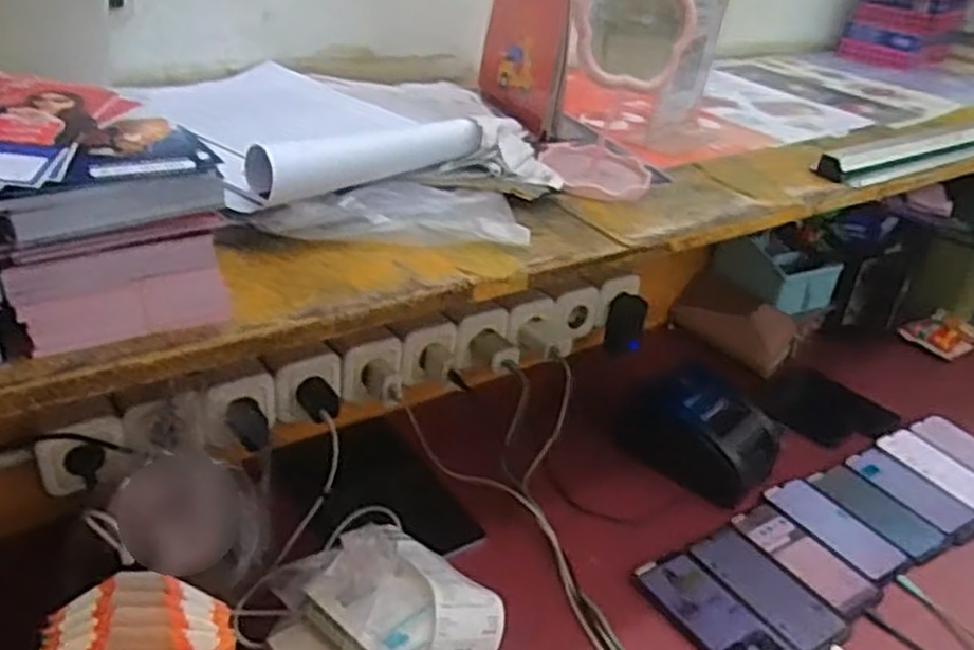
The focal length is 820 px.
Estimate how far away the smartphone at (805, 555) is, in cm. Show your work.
Edges: (747, 513), (867, 608)
Real size parallel to the image plane ≈ 17.3 cm
Size in pixels = √((867 − 747)² + (608 − 513)²) = 153 px
Distance = focal length × real size ÷ size in pixels = 820 × 17.3 ÷ 153 = 92.7 cm
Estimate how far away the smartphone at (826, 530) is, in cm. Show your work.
Edges: (779, 485), (894, 572)
Real size parallel to the image plane ≈ 17.3 cm
Size in pixels = √((894 − 779)² + (572 − 485)²) = 144 px
Distance = focal length × real size ÷ size in pixels = 820 × 17.3 ÷ 144 = 98.5 cm
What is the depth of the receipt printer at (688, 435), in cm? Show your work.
Edges: (636, 389), (769, 477)
Real size parallel to the image plane ≈ 20.7 cm
Size in pixels = √((769 − 636)² + (477 − 389)²) = 159 px
Distance = focal length × real size ÷ size in pixels = 820 × 20.7 ÷ 159 = 106.8 cm
